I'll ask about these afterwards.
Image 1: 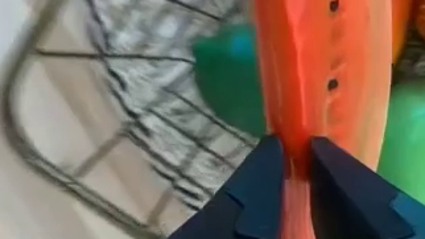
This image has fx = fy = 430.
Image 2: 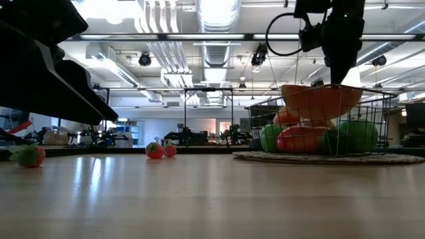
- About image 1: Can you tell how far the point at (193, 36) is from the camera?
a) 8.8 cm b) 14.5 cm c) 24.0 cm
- c)
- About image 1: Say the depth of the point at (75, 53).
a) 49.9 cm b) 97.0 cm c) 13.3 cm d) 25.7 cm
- d)
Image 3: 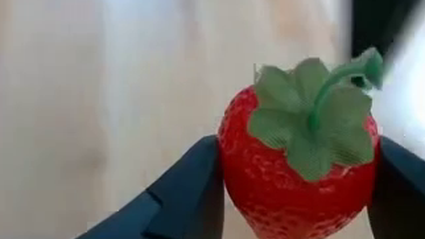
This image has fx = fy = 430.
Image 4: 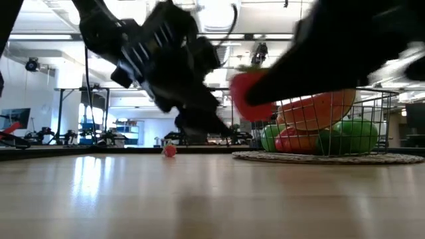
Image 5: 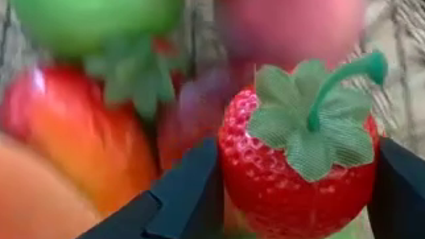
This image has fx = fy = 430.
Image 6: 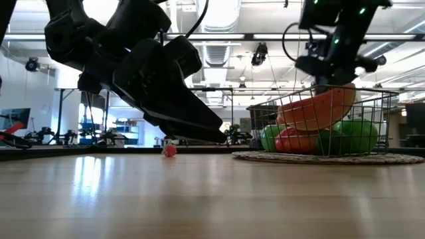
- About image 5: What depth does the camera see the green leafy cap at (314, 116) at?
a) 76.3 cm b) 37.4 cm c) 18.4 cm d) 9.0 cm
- d)
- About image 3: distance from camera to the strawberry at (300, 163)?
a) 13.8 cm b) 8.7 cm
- b)
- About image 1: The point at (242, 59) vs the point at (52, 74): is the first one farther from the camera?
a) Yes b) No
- b)
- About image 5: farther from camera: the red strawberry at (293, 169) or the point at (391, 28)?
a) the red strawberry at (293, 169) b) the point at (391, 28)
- b)
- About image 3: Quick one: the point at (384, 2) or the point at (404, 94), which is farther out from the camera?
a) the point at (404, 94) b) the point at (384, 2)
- a)
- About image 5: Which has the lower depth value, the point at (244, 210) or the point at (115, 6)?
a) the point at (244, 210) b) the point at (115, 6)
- a)
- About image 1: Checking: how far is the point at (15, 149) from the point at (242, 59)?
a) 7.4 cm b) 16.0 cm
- b)
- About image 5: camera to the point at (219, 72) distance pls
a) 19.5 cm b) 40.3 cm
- a)
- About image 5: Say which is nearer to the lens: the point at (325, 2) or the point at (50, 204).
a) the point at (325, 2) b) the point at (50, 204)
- b)
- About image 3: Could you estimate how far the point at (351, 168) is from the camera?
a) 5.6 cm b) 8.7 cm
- b)
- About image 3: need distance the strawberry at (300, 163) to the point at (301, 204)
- 0.8 cm
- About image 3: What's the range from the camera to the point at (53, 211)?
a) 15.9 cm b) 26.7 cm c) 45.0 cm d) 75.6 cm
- a)
